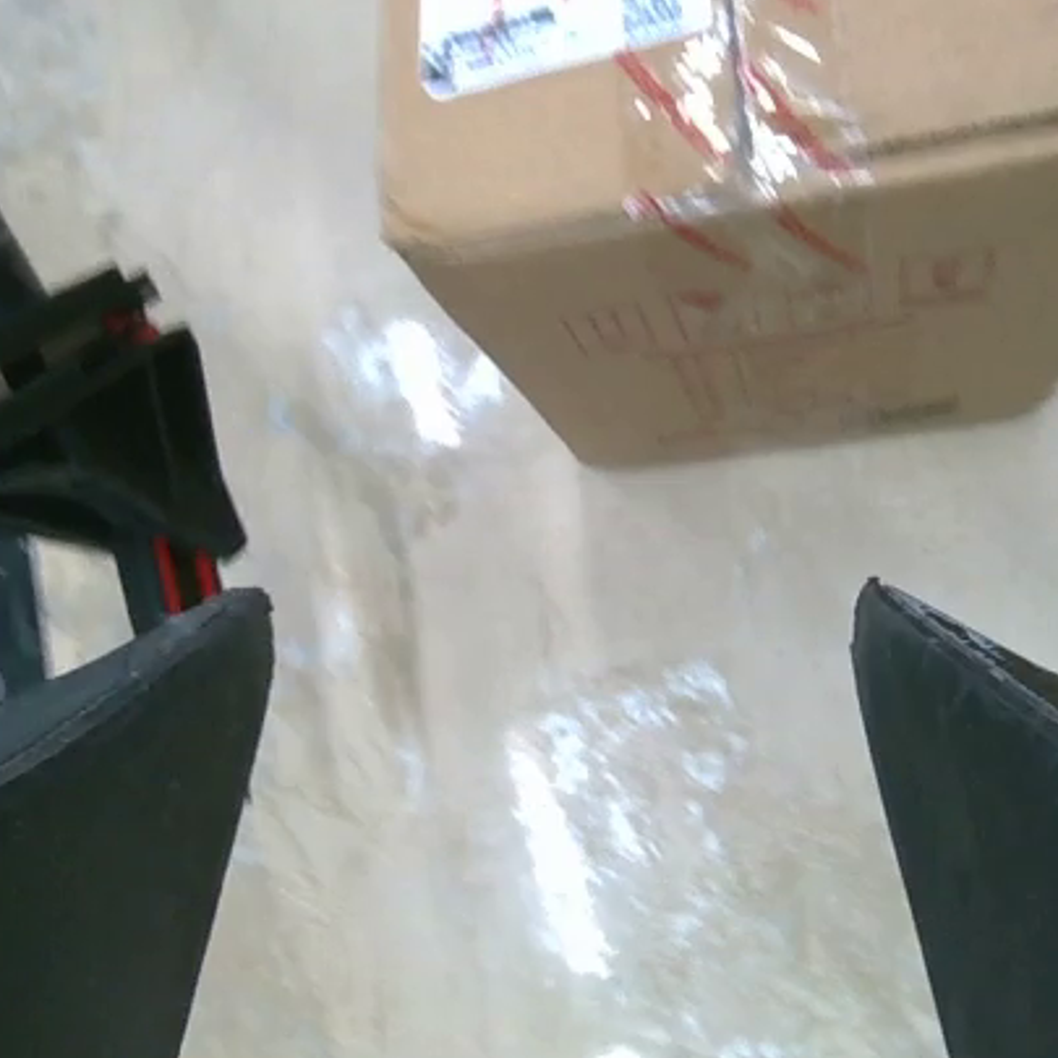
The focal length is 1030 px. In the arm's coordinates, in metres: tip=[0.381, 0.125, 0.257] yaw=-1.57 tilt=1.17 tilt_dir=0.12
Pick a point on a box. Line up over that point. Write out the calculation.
Box: at (782, 142)
Going straight down, the gripper lands at: (749, 713)
Gap right in the image ~ 0.034 m
Gap up in the image ~ 0.112 m
Image right, in the arm's axes = (cos(yaw), sin(yaw)) = (cos(-1.57), sin(-1.57)) = (0.001, -1.000)
Image up, in the arm's axes = (-sin(yaw), cos(yaw)) = (1.000, 0.001)
Move = gap right * image right + gap up * image up = 0.034 * (0.001, -1.000) + 0.112 * (1.000, 0.001) = (0.112, -0.034) m
Target = tip + move = (0.381, 0.125) + (0.112, -0.034) = (0.493, 0.091) m
Distance to move = sqrt(0.112**2 + (-0.034)**2) = 0.117 m
Lined up before the move (within 0.02 m)? 0.117 >= 0.02, so no
